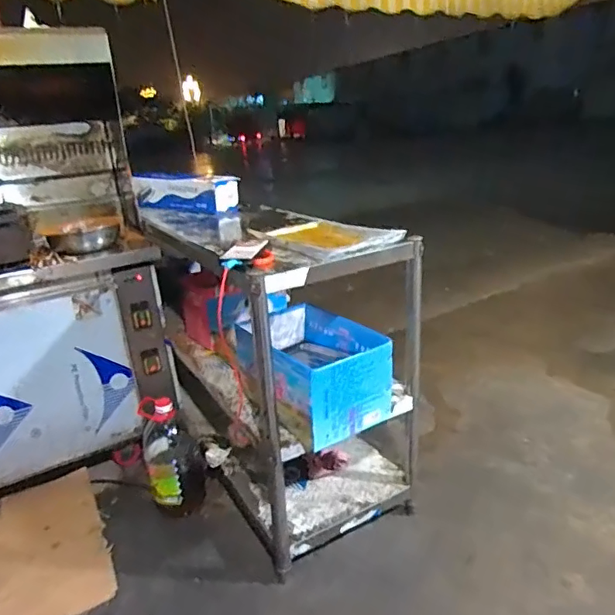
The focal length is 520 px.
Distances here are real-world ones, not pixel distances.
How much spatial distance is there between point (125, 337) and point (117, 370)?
0.117 meters

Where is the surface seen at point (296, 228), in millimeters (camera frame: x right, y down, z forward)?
(-30, -207, 1372)

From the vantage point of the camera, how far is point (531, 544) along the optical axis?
130.1cm

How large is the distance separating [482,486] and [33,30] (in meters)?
1.917

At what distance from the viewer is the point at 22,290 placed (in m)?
1.424

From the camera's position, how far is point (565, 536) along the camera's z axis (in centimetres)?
139.0

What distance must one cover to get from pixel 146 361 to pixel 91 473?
418 mm

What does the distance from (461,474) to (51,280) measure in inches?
52.25

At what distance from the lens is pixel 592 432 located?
1700mm

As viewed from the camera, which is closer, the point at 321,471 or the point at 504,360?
the point at 321,471

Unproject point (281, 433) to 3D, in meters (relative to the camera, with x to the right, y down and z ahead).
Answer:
(-0.059, 0.284, 1.173)

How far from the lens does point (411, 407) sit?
1.315 m

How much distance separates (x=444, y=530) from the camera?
4.565 ft

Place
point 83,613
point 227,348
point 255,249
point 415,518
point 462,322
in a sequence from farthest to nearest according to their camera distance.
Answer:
point 462,322 → point 227,348 → point 415,518 → point 83,613 → point 255,249

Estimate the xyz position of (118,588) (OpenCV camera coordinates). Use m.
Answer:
(-0.469, 0.698, 1.292)

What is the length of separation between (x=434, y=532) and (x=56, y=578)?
0.996 metres

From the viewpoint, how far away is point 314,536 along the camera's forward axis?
1.292 m

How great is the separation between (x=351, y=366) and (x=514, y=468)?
786mm

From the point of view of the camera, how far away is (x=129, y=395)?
65.65 inches

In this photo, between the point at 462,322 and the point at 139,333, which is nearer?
the point at 139,333

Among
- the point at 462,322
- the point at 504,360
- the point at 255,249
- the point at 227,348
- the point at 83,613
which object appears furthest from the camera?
the point at 462,322

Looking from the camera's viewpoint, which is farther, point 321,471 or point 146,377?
point 146,377

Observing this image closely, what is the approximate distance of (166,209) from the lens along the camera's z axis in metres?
1.867
